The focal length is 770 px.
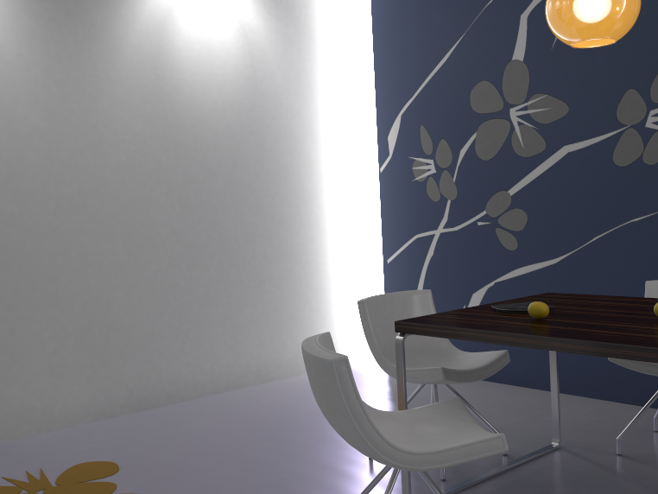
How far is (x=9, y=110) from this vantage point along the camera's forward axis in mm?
4490

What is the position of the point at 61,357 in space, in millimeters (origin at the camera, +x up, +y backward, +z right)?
(-676, -4703, -1630)

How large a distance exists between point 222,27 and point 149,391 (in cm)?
259

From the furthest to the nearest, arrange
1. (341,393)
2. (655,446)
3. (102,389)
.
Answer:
(102,389) > (655,446) > (341,393)

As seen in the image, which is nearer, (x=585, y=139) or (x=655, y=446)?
(x=655, y=446)

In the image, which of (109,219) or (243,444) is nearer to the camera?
(243,444)

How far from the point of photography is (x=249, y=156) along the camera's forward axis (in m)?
5.62

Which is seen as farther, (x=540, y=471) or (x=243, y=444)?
(x=243, y=444)

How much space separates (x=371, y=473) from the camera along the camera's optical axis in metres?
3.64

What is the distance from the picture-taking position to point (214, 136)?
5419mm

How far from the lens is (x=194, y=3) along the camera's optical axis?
5310 mm

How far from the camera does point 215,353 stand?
5433 millimetres

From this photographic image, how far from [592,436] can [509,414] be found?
1.93 ft

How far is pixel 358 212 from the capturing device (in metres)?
6.35

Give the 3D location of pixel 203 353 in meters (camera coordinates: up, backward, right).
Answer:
(-0.74, -5.37, -0.88)

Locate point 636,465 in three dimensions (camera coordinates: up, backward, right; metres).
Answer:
(-1.01, -3.57, 1.43)

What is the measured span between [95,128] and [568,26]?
3.07 meters

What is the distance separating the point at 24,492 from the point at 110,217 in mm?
1860

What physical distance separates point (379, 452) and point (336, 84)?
429 centimetres

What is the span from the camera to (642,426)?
417 cm

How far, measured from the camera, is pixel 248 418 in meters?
4.74

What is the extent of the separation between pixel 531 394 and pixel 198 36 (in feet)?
10.9

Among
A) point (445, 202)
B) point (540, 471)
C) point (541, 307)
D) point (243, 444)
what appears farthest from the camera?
point (445, 202)
